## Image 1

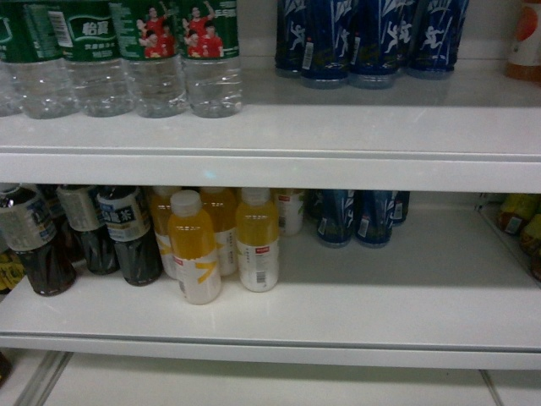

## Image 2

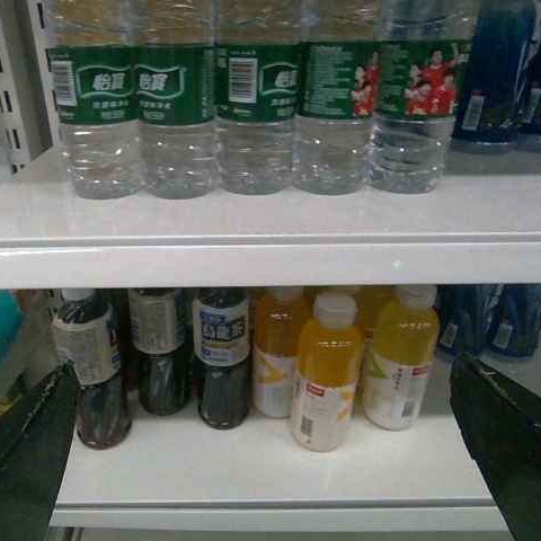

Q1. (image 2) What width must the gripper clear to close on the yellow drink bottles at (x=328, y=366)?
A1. 6.3 cm

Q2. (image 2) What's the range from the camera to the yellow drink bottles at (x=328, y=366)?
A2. 45.2 cm

